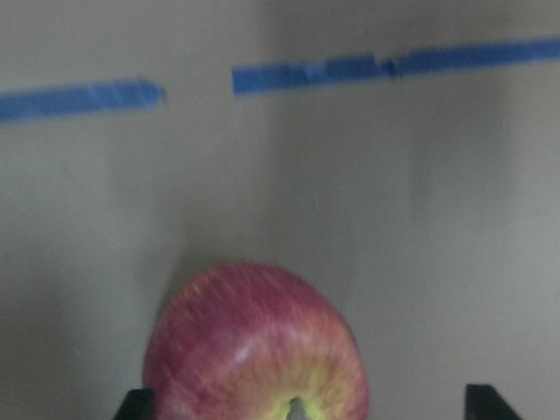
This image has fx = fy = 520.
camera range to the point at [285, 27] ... 0.198 meters.
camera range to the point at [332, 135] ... 0.211 meters.
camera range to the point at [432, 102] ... 0.221 meters.
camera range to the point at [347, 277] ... 0.225 meters.
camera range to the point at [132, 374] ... 0.206 meters.
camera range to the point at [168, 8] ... 0.185 meters.
